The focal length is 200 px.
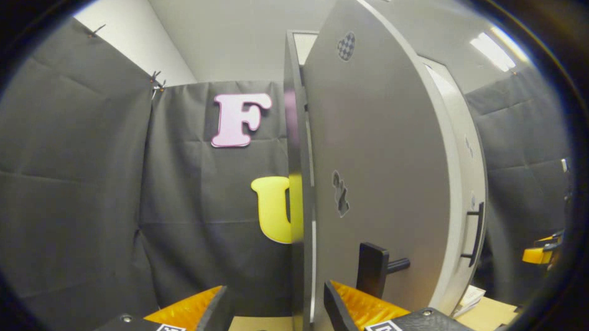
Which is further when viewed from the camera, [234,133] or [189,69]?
[189,69]

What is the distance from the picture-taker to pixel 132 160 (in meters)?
0.654

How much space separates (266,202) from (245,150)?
28.0 centimetres

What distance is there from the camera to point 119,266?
0.413 metres

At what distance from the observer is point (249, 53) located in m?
2.141

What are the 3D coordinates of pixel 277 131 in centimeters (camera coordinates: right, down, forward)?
(-7.7, -18.7, 93.5)

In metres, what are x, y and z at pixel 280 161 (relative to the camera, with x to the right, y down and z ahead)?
(-0.064, -0.023, 0.893)

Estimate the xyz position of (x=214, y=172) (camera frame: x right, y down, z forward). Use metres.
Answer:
(-0.342, 0.032, 0.808)

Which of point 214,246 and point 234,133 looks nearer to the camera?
point 214,246

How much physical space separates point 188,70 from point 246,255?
8.601 feet

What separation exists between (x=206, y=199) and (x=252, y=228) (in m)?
0.241

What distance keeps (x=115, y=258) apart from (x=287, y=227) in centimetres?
71.6

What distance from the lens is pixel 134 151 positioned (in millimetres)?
671

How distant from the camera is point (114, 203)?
0.501 meters

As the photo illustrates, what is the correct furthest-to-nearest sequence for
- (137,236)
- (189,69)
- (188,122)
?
(189,69)
(188,122)
(137,236)

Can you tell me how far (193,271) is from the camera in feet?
2.113

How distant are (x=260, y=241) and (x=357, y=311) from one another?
754mm

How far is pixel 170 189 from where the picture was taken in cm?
72.6

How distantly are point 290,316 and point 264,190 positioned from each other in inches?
29.21

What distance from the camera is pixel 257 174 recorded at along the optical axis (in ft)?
2.796

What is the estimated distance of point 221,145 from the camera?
0.855 meters

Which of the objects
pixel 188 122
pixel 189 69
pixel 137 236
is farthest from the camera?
pixel 189 69

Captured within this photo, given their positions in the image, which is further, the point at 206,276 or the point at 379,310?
the point at 206,276
